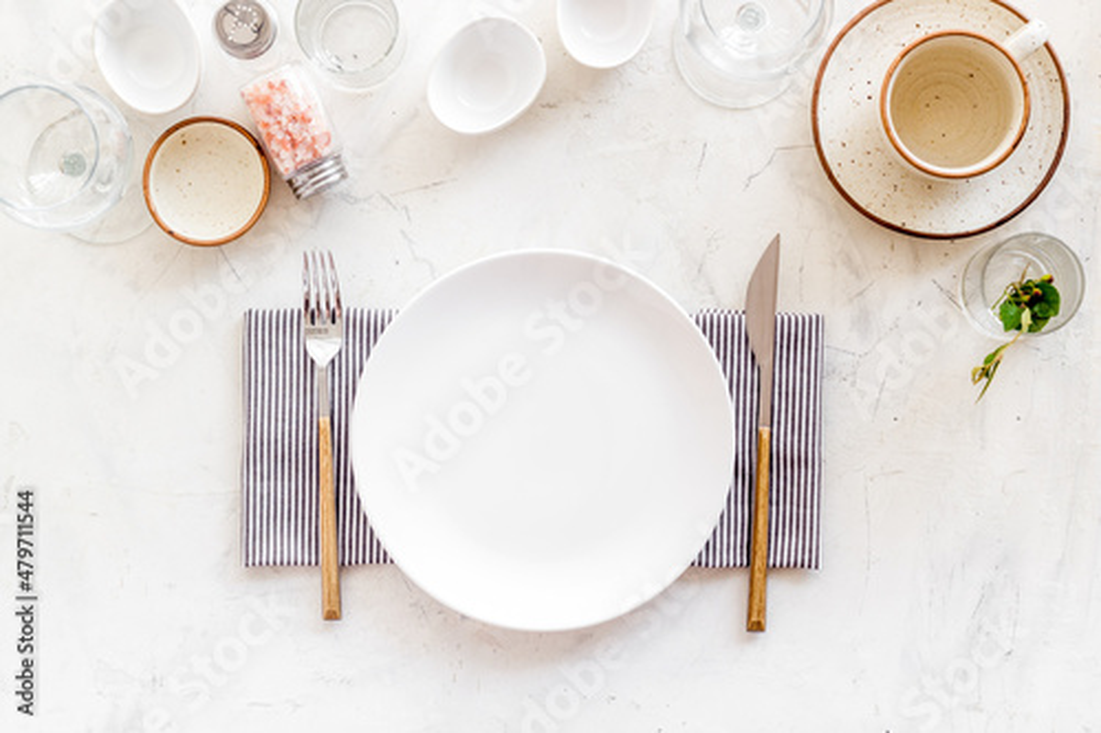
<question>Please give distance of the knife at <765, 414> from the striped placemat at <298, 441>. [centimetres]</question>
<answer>27.6 cm.</answer>
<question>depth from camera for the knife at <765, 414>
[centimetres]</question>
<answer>88.4 cm.</answer>
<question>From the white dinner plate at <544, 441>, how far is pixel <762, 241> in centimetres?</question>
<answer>18.0 cm.</answer>
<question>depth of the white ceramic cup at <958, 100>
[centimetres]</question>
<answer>87.2 cm.</answer>
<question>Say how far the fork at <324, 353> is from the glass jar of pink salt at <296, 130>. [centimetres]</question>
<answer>12.9 cm.</answer>
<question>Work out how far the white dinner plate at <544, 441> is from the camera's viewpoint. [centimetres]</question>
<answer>88.1 cm.</answer>
